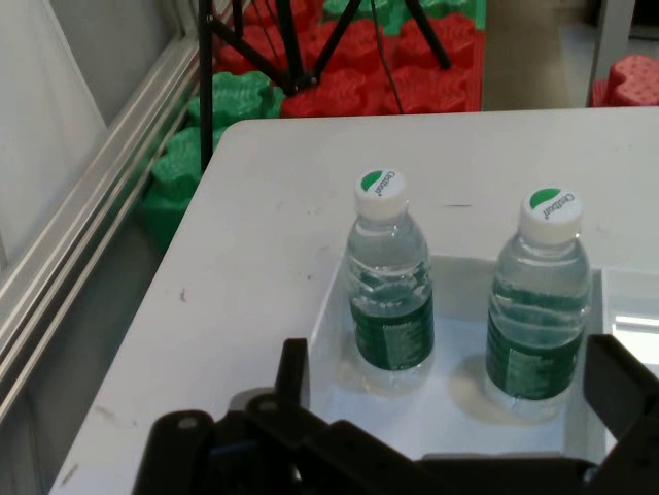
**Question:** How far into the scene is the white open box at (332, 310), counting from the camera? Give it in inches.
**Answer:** Approx. 19.0 inches

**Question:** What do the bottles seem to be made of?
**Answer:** Clear plastic

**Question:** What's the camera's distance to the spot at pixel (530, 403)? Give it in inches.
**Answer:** Approx. 17.5 inches

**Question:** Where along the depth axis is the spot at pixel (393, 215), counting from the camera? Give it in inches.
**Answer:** Approx. 15.0 inches

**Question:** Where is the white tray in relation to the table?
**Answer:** The white tray is on top of the table.

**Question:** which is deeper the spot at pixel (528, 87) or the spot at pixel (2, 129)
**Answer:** The spot at pixel (528, 87)

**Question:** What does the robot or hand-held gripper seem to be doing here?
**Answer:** It seems to be picking up or placing small water bottles at a white tray.

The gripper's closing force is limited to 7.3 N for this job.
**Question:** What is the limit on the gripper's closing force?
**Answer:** 7.3 N

